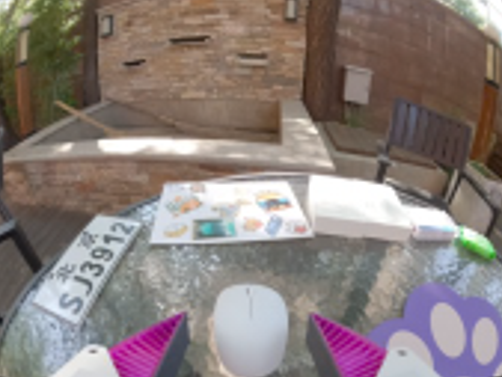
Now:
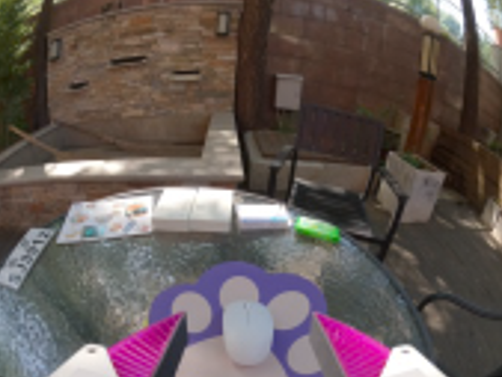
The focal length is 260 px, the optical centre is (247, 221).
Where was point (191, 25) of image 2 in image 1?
[257, 7]
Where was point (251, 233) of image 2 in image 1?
[426, 244]
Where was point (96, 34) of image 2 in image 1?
[153, 11]
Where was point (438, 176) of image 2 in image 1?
[501, 188]
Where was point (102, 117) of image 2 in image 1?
[160, 97]
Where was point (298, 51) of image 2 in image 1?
[366, 45]
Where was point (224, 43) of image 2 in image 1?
[292, 28]
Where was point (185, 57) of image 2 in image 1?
[251, 40]
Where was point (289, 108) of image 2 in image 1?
[358, 102]
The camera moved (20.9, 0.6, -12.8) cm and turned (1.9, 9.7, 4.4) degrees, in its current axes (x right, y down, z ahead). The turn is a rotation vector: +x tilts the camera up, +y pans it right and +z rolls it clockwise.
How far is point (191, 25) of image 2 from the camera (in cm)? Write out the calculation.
Same point in image 1: (257, 7)
Lens distortion: too large to triangulate
Depth by eye ~ 227.2 cm
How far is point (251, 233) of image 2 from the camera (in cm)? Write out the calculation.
Same point in image 1: (426, 244)
Lens distortion: too large to triangulate
Depth by eye ~ 49.6 cm
